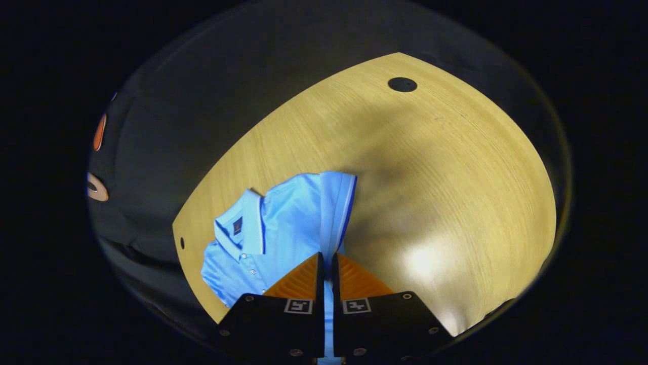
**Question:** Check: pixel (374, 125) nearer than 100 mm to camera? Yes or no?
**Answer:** No.

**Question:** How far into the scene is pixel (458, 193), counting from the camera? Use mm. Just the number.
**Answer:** 149

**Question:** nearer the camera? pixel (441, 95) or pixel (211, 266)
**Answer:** pixel (441, 95)

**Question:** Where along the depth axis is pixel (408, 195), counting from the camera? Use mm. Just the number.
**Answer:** 175

